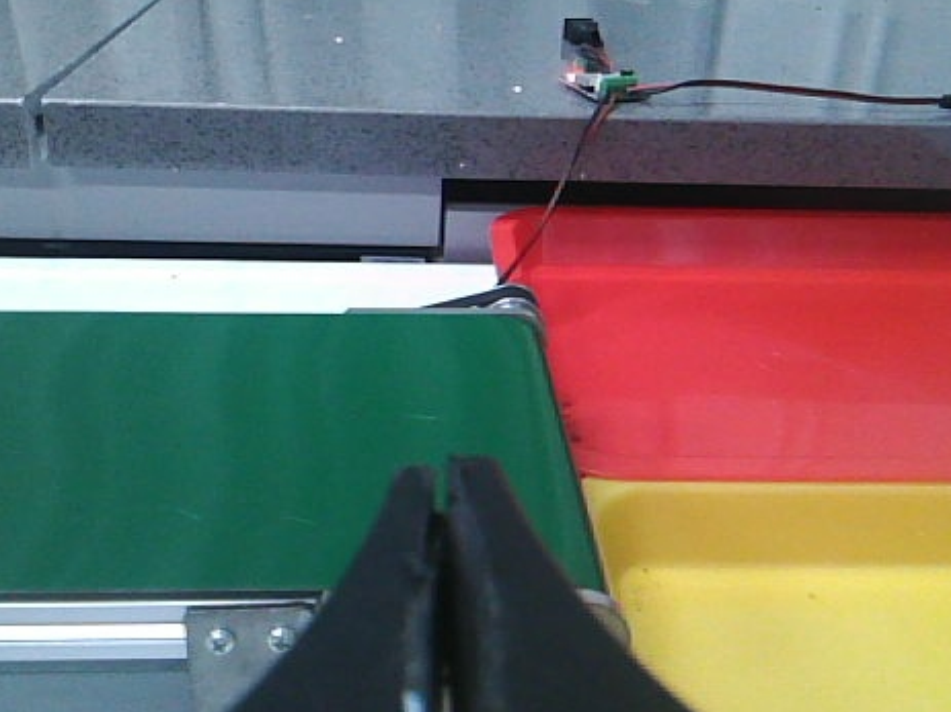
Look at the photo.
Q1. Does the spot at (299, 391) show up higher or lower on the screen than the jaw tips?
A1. higher

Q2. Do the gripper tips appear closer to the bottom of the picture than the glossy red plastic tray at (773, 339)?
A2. yes

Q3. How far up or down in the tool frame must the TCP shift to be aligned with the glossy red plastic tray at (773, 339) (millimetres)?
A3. down: 152 mm

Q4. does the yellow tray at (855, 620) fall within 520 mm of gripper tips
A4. yes

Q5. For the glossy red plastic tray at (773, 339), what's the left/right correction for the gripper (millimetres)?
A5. right: 170 mm

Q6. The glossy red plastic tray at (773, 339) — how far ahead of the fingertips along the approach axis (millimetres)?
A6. 387 mm

